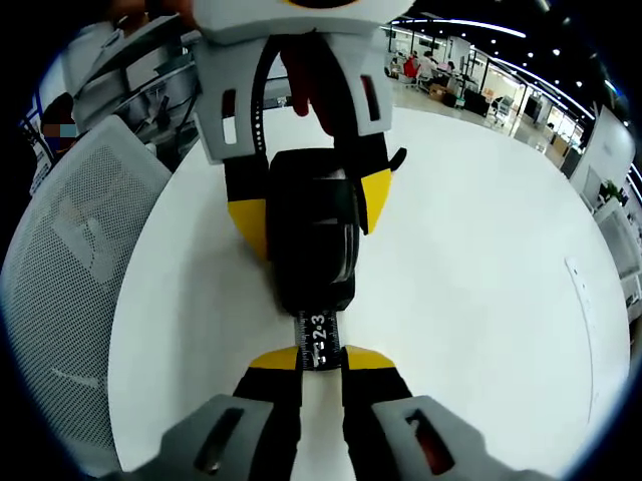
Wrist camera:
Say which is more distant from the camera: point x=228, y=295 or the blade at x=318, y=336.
point x=228, y=295
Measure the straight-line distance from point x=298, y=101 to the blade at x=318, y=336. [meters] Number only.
0.14
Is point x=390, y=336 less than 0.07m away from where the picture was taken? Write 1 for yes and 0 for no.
0
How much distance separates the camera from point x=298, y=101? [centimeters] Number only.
11
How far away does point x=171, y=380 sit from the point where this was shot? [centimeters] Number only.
10
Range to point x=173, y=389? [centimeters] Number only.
10
